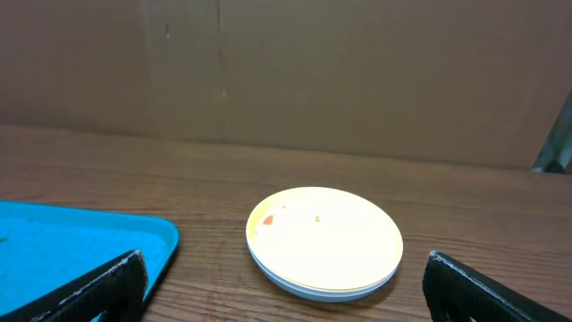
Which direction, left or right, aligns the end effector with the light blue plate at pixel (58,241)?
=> Left
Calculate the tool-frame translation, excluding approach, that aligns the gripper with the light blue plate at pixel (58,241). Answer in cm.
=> Left by 26.9 centimeters and down by 15.9 centimeters
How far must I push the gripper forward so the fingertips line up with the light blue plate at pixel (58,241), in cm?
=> 19.7 centimeters
